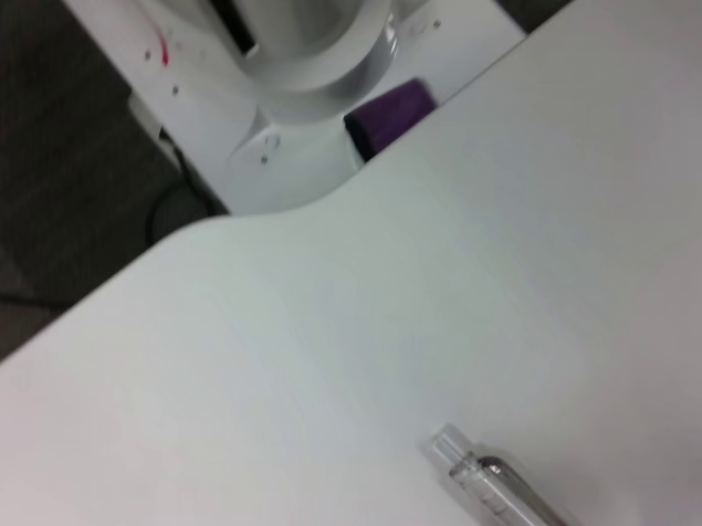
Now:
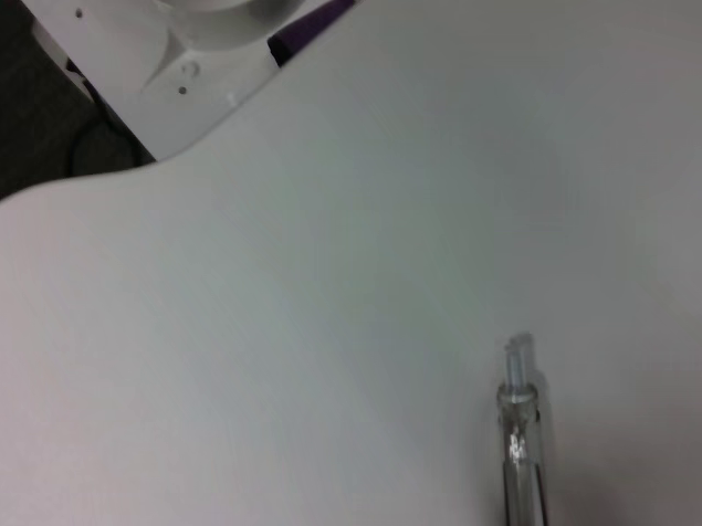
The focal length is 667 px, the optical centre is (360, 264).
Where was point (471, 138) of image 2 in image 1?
[562, 192]
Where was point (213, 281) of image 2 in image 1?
[346, 299]
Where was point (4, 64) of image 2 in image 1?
[98, 132]
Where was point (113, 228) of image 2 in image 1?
[268, 253]
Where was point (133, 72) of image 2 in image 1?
[221, 142]
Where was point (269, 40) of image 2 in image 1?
[345, 118]
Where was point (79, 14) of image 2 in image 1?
[175, 91]
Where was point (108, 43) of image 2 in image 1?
[201, 116]
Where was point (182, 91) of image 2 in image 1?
[264, 160]
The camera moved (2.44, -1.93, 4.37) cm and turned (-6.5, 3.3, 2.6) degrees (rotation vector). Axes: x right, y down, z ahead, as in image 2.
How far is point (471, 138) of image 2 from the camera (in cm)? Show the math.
Match in image 1: (562, 192)
Lens distortion: small
Corrected for the turn = (562, 192) rotated by (6.5, -3.3, -2.6) degrees = (519, 108)
Shift in x = 519 - 471 = 48 px
Pixels from centre = 519 - 360 = 159 px
Depth = (focal length × move right - pixels from centre × move ahead) / shift = (667 × 2.44 - 159 × 4.37) / 48 = (1627.48 - 694.83) / 48 = 932.65 / 48 = 19.4 cm
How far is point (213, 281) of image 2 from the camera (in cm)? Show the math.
Match in image 1: (346, 299)
Lens distortion: small
Corrected for the turn = (346, 299) rotated by (6.5, -3.3, -2.6) degrees = (307, 225)
Shift in x = 307 - 213 = 94 px
Pixels from centre = 307 - 360 = -53 px
Depth = (focal length × move right - pixels from centre × move ahead) / shift = (667 × 2.44 - (-53) × 4.37) / 94 = (1627.48 - (-231.61)) / 94 = 1859.09 / 94 = 19.8 cm
